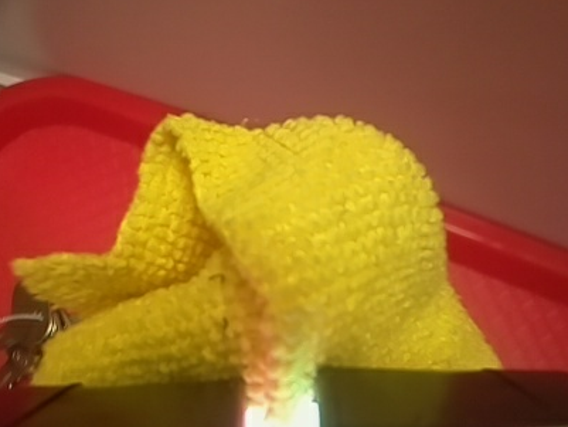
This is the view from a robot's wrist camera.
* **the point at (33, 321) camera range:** 20.0 centimetres
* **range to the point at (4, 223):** 21.6 centimetres
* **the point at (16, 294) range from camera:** 20.6 centimetres
